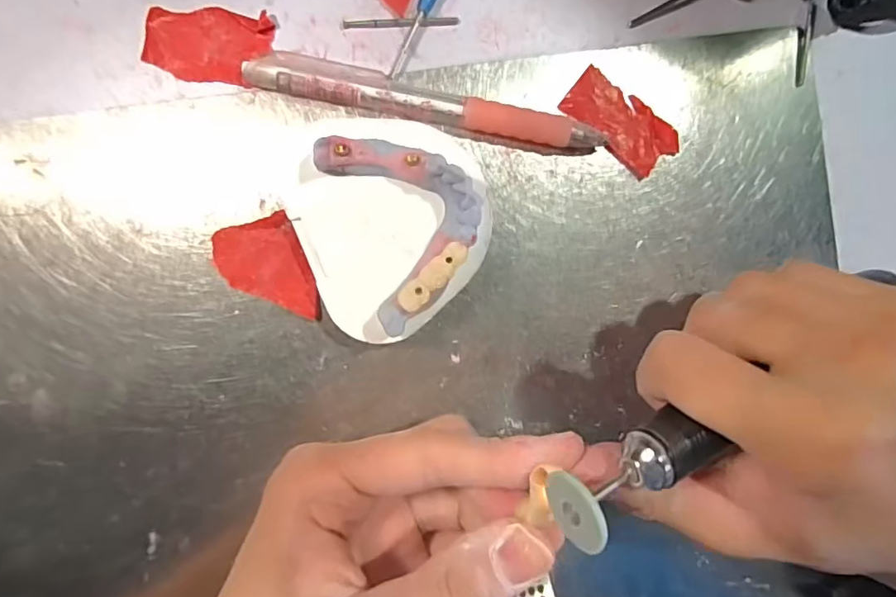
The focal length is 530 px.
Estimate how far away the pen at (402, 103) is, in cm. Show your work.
Edge pixels: (243, 64), (603, 146)
Actual span across the line of sight ≈ 13.9 cm
Span in the image = √((603 − 243)² + (146 − 64)²) = 369 px
Depth = focal length × actual span / span in the image = 530 × 13.9 / 369 = 20.0 cm
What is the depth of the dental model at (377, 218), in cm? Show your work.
Edge pixels: (384, 119), (384, 345)
Actual span across the line of sight ≈ 8.0 cm
Span in the image = 345 − 119 = 226 px
Depth = focal length × actual span / span in the image = 530 × 8.0 / 226 = 18.8 cm
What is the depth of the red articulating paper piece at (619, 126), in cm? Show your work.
Edge pixels: (583, 73), (676, 155)
Actual span across the line of sight ≈ 5.0 cm
Span in the image = √((676 − 583)² + (155 − 73)²) = 124 px
Depth = focal length × actual span / span in the image = 530 × 5.0 / 124 = 21.4 cm
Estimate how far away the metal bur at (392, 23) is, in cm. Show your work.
Edge pixels: (341, 25), (459, 21)
Actual span across the line of sight ≈ 4.5 cm
Span in the image = √((459 − 341)² + (25 − 21)²) = 118 px
Depth = focal length × actual span / span in the image = 530 × 4.5 / 118 = 20.2 cm
